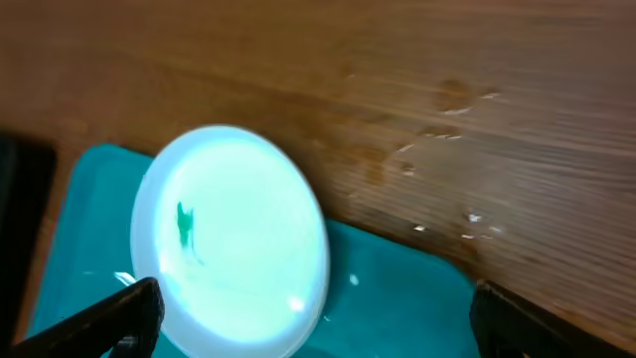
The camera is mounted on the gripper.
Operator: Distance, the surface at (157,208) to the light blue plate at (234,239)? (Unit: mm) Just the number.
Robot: 77
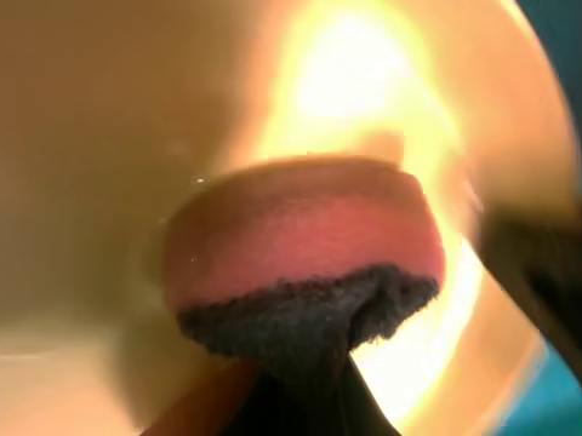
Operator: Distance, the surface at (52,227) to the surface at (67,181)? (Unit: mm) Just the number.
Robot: 9
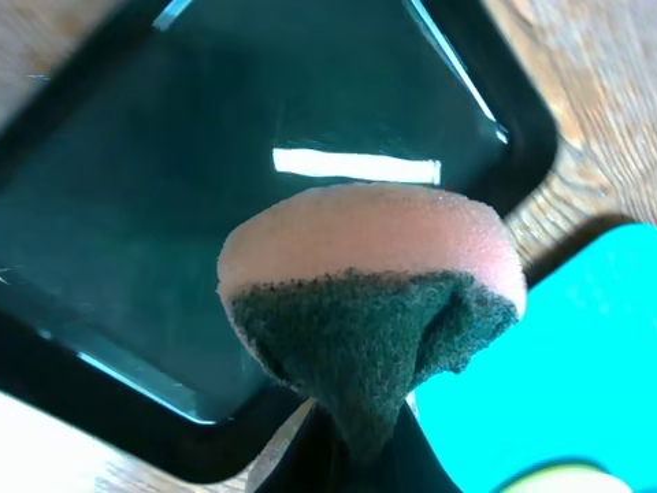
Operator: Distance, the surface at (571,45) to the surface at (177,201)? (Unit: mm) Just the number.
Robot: 237
